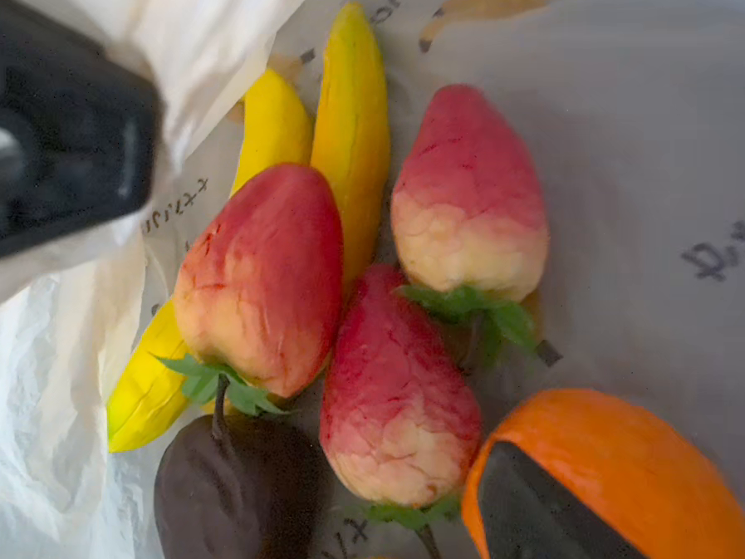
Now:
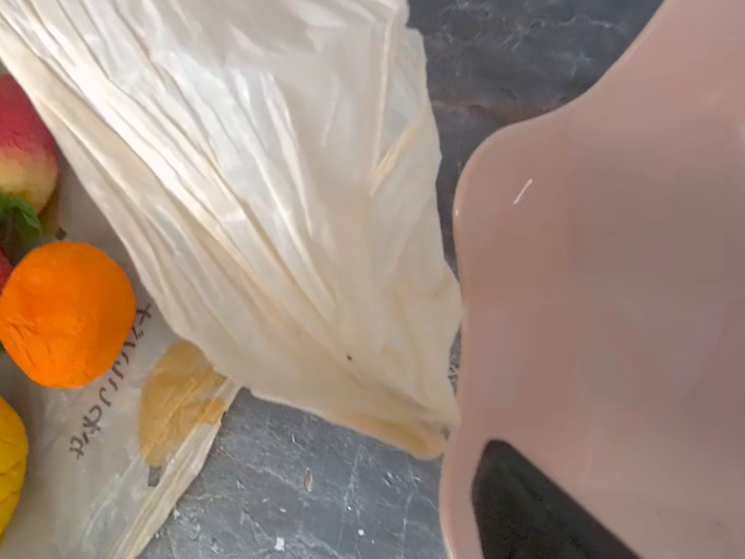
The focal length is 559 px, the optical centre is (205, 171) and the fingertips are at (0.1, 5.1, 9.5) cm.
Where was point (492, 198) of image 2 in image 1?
out of view
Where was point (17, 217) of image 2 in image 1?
[486, 323]
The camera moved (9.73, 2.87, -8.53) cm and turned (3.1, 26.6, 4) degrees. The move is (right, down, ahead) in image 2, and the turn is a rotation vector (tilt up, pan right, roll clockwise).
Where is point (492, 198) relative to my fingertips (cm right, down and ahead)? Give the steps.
In image 1: out of view, so can't triangulate
Depth by eye ≈ 17.4 cm
Right of the camera = (x − centre x) × depth / focal length = (492 − 205) × 17.4 / 559 = 8.9 cm
Down from the camera = (y − centre y) × depth / focal length = (198 − 171) × 17.4 / 559 = 0.8 cm
Offset = (right, down, depth) − fingertips = (8.9, 0.8, 17.4) − (0.1, 5.1, 9.5) = (8.8, -4.3, 7.9) cm
Would the fingertips close on that exact spot? no
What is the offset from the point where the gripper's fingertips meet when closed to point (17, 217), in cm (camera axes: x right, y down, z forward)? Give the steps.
In image 1: (486, 323)
Lens distortion: small
Without the rotation = (486, 323) rotated by (-3.1, -26.6, -4) degrees = (217, 328)
Disparity in x = 217 − 17 = 200 px
Pixels from centre = 217 − 205 = 12 px
Depth = (focal length × move right − pixels from centre × move ahead) / disparity = (559 × 9.73 − 12 × (-8.53)) / 200 = (5439.07 − (-102.36)) / 200 = 5541.43 / 200 = 27.7 cm
Right of the camera ≈ -9.3 cm
Down from the camera ≈ 2.1 cm
Offset = (right, down, depth) − fingertips = (-9.3, 2.1, 27.7) − (0.1, 5.1, 9.5) = (-9.4, -3.0, 18.2) cm
Would the fingertips close on that exact spot? no
